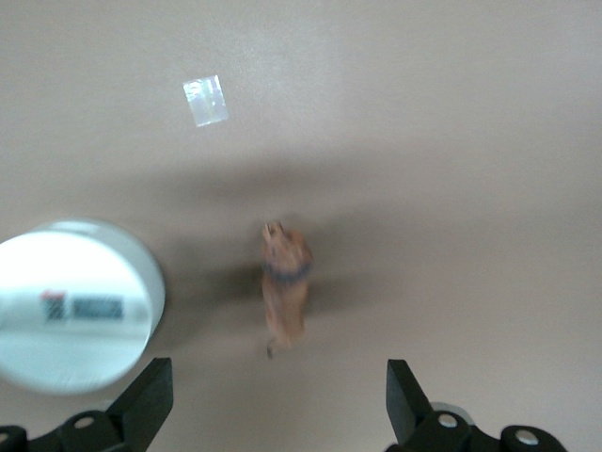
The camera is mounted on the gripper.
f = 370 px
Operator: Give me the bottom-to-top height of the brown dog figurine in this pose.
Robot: About 0.067 metres
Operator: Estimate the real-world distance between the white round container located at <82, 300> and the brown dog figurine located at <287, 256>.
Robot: About 0.148 metres
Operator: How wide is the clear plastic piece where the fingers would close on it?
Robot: About 0.023 metres
